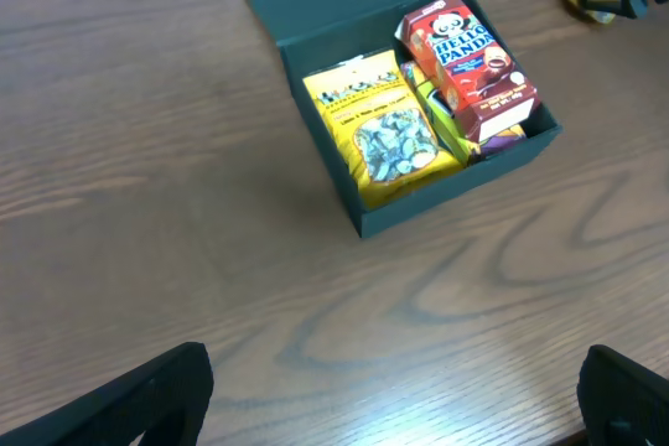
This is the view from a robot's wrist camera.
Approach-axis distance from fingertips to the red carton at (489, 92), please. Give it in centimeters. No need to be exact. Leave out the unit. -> 29
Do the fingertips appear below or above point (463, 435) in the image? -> Above
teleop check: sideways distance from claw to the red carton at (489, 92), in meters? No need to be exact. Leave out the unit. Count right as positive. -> 0.08
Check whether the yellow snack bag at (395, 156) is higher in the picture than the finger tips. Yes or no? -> Yes
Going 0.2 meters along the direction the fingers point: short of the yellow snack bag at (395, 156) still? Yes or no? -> Yes
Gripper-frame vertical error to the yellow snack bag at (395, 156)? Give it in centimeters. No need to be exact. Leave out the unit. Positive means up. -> -4
